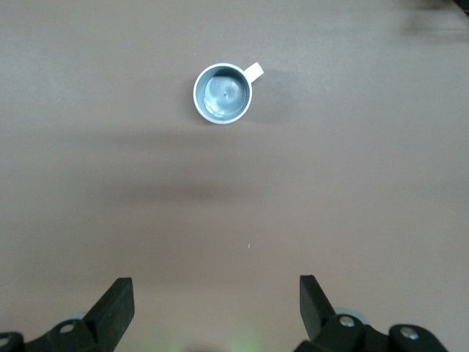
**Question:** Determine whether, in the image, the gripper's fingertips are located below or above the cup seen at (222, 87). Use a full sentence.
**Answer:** In the image, the gripper's fingertips are below the cup seen at (222, 87).

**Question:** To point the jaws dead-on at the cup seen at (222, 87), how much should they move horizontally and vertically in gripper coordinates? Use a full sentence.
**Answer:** Aligning the claw with the cup seen at (222, 87) in the end effector's frame takes 1.0 centimeters to the left and 17.6 centimeters up.

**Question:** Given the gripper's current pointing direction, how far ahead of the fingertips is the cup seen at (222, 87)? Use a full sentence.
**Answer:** The axial distance from the jaws to the cup seen at (222, 87) is 35.0 centimeters.

